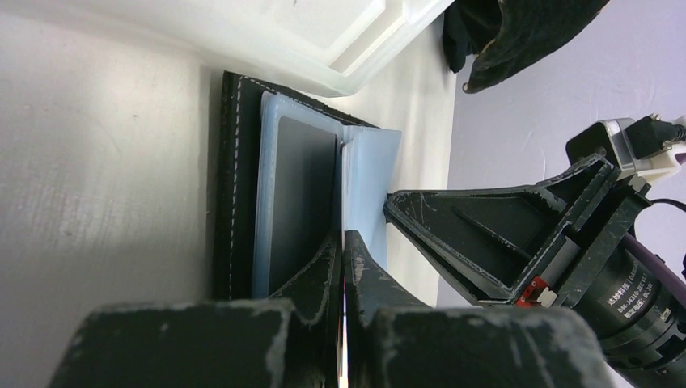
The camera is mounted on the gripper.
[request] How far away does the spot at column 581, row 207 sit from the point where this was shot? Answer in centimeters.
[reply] 18.7 cm
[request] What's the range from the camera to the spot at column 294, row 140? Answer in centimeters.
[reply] 11.1 cm
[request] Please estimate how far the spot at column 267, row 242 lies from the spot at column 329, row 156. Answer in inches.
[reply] 2.0 in
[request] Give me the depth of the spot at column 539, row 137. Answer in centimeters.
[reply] 62.5 cm
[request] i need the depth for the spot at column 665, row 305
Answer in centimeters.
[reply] 17.7 cm
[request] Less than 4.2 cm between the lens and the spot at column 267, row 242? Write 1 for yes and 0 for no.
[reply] 0
